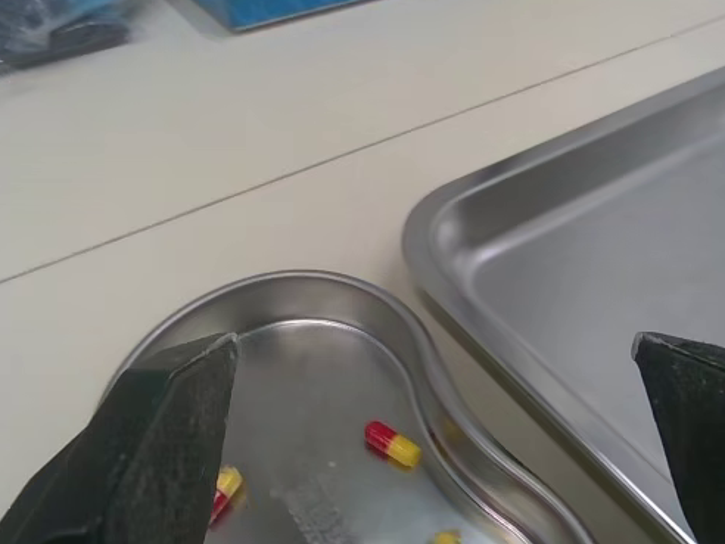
Q: Tell me the distance from the viewpoint to the surface at x=657, y=397. Answer in mm.
A: 91
Q: Tell me the distance from the viewpoint to the surface at x=448, y=215. Answer in mm.
A: 222
Q: Tell me the distance from the viewpoint to the surface at x=712, y=372. Answer in mm.
A: 76
Q: Tell me the distance from the viewpoint to the surface at x=680, y=451. Answer in mm.
A: 85
Q: Tell me the distance from the viewpoint to the surface at x=668, y=95. Answer in mm.
A: 286
Q: Tell me the distance from the viewpoint to the surface at x=267, y=537. Answer in mm.
A: 159
Q: Report the depth value at the surface at x=170, y=332. Answer in mm.
A: 185
